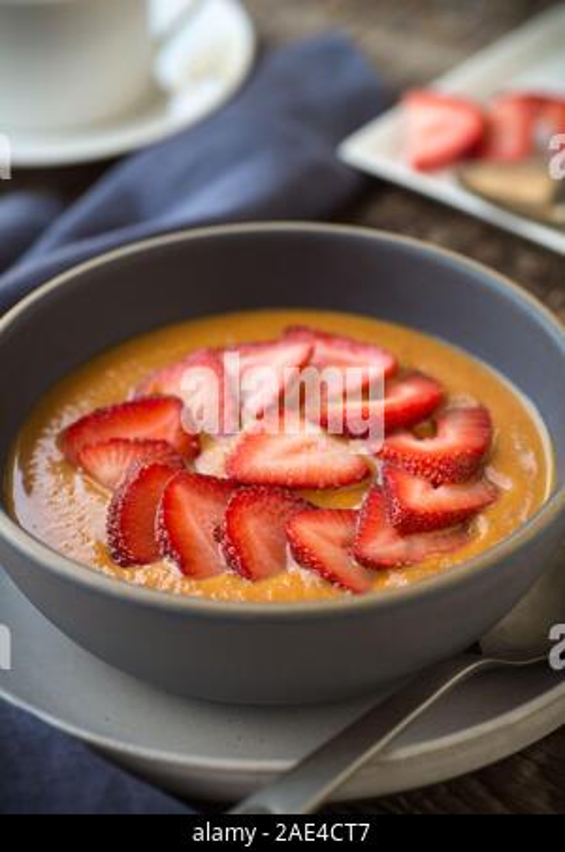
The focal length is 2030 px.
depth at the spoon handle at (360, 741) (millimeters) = 468
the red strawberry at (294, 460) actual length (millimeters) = 36
